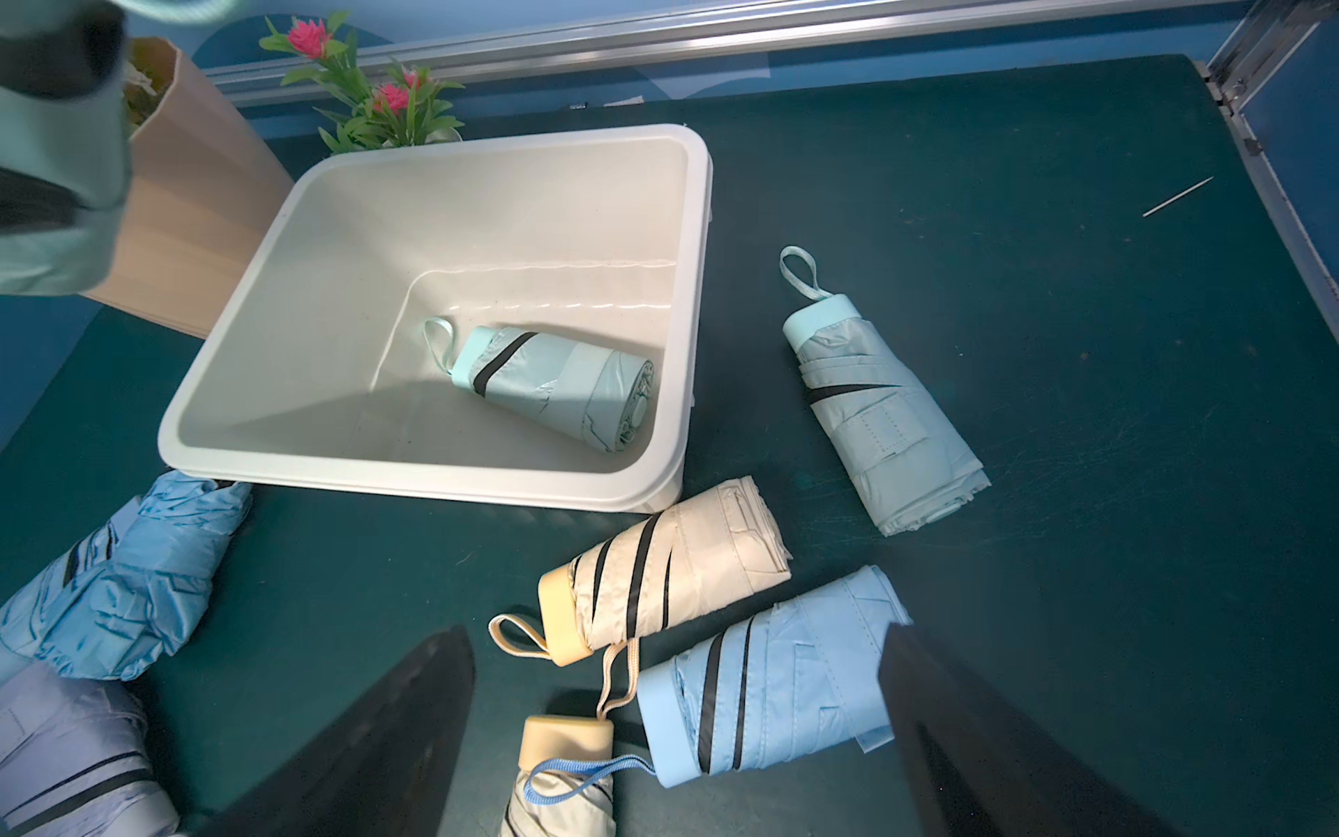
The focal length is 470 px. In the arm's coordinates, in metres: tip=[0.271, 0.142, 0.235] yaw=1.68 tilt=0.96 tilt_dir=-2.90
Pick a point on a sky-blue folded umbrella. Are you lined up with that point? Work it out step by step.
Sky-blue folded umbrella: pixel (775, 696)
Spot straight below the gripper: (733, 670)
Gap right in the picture ≈ 0.022 m
Gap up in the picture ≈ -0.012 m
Picture right, in the arm's axes = (cos(yaw), sin(yaw)) = (cos(1.68), sin(1.68)) = (-0.109, 0.994)
Picture up, in the arm's axes = (-sin(yaw), cos(yaw)) = (-0.994, -0.109)
Move = gap right × picture right + gap up × picture up = 0.022 × (-0.109, 0.994) + (-0.012) × (-0.994, -0.109) = (0.010, 0.023) m
Target = tip + move = (0.271, 0.142) + (0.010, 0.023) = (0.281, 0.165) m
Distance to move = √(0.010² + 0.023²) = 0.025 m
Lined up (within 0.02 m)? 0.025 ≥ 0.02, so no
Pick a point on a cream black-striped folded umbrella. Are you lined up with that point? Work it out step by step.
Cream black-striped folded umbrella: pixel (673, 573)
Spot straight below the gripper: (733, 670)
Gap right in the picture ≈ -0.033 m
Gap up in the picture ≈ 0.048 m
Picture right, in the arm's axes = (cos(yaw), sin(yaw)) = (cos(1.68), sin(1.68)) = (-0.109, 0.994)
Picture up, in the arm's axes = (-sin(yaw), cos(yaw)) = (-0.994, -0.109)
Move = gap right × picture right + gap up × picture up = -0.033 × (-0.109, 0.994) + 0.048 × (-0.994, -0.109) = (-0.044, -0.038) m
Target = tip + move = (0.271, 0.142) + (-0.044, -0.038) = (0.227, 0.104) m
Distance to move = √((-0.044)² + (-0.038)²) = 0.058 m
Lined up (within 0.02 m)? 0.058 ≥ 0.02, so no
